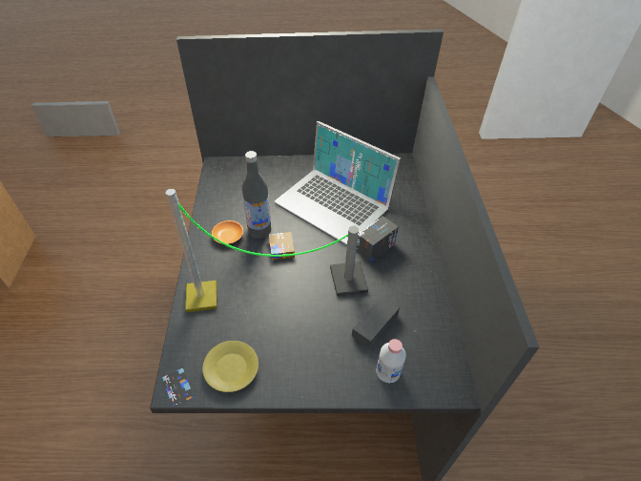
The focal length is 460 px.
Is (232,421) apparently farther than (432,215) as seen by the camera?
Yes

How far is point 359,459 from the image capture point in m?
1.718

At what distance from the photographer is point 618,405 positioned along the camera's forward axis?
1.892 metres

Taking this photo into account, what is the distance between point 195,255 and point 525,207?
1953mm

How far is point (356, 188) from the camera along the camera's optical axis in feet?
5.189

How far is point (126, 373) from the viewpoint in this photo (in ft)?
6.265

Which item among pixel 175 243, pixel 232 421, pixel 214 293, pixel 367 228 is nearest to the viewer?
pixel 214 293

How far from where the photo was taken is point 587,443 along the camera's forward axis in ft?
5.869

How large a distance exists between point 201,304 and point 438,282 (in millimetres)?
675

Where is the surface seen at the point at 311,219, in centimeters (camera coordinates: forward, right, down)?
(150.2, -3.1, -6.7)

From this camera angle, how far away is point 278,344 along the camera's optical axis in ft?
3.974

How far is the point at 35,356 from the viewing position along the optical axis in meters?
1.948

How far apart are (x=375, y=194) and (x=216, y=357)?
28.97 inches

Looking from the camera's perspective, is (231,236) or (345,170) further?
(345,170)

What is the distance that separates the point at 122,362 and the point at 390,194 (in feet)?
4.413

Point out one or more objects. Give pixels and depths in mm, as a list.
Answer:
- plate (230, 365): 1161 mm
- bottle (256, 199): 1337 mm
- box (377, 239): 1360 mm

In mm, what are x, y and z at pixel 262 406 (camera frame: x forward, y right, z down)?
(1099, -139, 395)

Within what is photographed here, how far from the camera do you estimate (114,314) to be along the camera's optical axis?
82.79 inches
